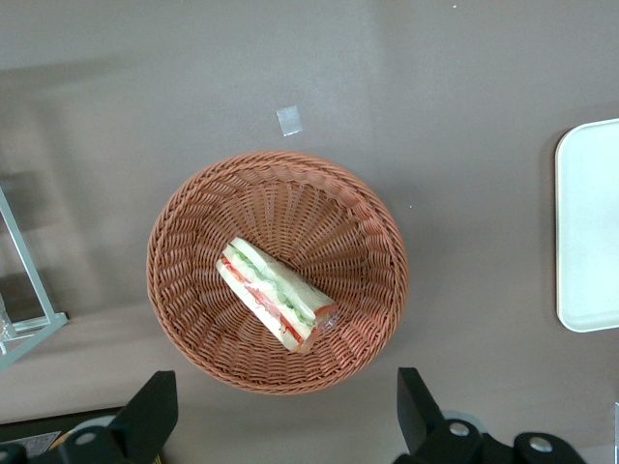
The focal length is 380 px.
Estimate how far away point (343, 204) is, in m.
0.44
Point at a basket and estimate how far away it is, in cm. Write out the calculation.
Location: (185, 291)
Edge pixels: (146, 272), (408, 272)
Size in the image = 408 - 146 = 262 px
True size ≈ 29.9 cm
Distance = focal length × true size / size in the image = 380 × 29.9 / 262 = 43.4 cm
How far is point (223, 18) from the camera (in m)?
0.41
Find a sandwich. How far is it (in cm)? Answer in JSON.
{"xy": [277, 295], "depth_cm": 38.7}
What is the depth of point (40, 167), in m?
0.45
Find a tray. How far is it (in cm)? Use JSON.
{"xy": [591, 227], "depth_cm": 46.1}
